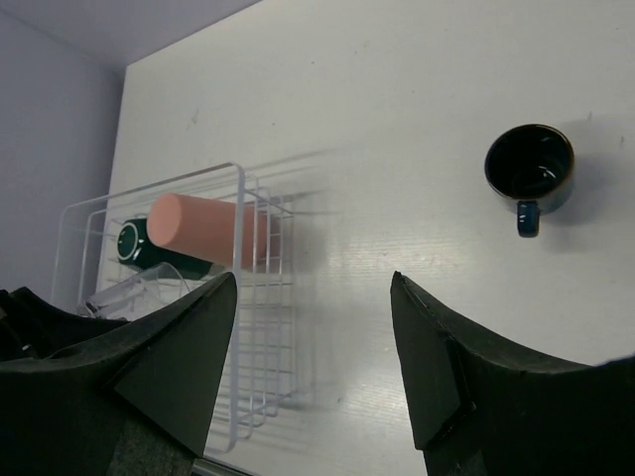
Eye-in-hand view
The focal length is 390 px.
- how far away is the rack at (263,327) from the camera in this shot
Round it. Say it as you would aloud.
- fifty-two centimetres
- how far away is the tumbler at (198,226) from the camera in this shot
Round it. Say it as you would aloud.
- forty-three centimetres
- how far away is the navy mug at (529,167) from the camera in this shot
Round it. Say it as you would aloud.
- thirty-six centimetres
- how far away is pixel (584,180) from the camera in this shot
Round it. Say it as you would aloud.
- thirty-five centimetres
